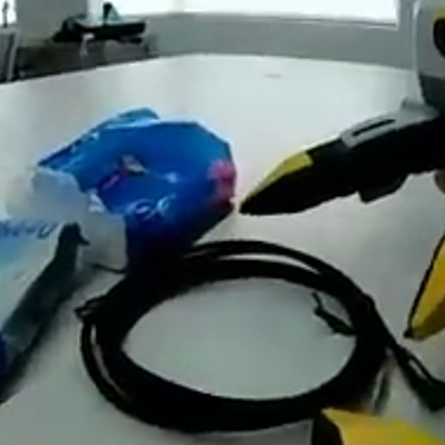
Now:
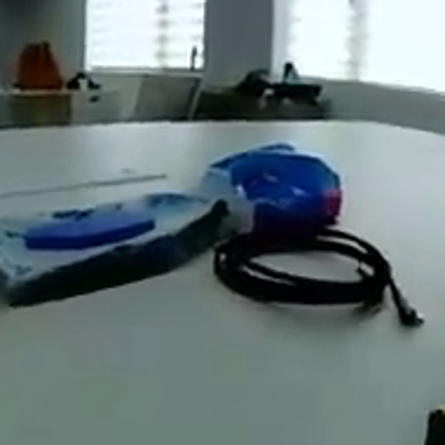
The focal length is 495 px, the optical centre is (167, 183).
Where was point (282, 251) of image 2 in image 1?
[180, 295]
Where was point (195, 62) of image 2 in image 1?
[7, 17]
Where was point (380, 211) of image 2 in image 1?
hidden
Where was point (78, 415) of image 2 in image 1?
out of view
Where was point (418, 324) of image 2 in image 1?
out of view
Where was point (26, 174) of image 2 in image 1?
out of view
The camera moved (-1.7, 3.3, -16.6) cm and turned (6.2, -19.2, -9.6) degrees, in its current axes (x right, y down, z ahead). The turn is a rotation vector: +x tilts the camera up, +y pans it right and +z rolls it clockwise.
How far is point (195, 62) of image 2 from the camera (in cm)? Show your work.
Same point in image 1: (7, 17)
Lens distortion: too large to triangulate
Estimated depth ≈ 356.3 cm
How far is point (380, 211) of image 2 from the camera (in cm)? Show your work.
Same point in image 1: hidden, so can't triangulate
Estimated depth ≈ 52.2 cm
